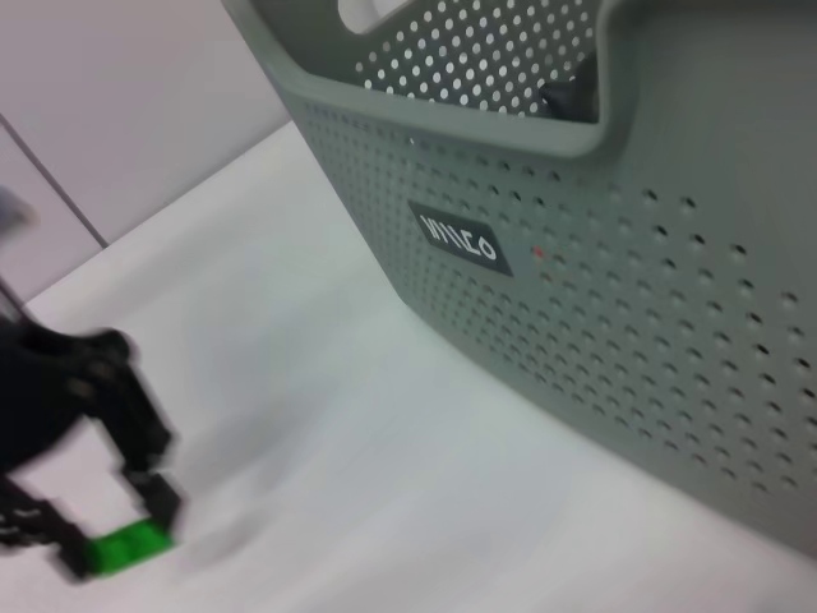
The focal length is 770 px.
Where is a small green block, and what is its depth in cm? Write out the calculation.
Position in the image: (115, 552)
Edges: (91, 561), (164, 532)
Size in pixels = √((164 - 91)² + (561 - 532)²) = 79 px
Physical size ≈ 3.2 cm
Depth = focal length × physical size / size in pixels = 770 × 3.2 / 79 = 31.2 cm
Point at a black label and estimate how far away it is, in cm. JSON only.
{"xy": [469, 239], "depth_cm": 26.7}
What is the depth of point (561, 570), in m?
0.278
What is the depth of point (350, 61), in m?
0.414
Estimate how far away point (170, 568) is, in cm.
36.7
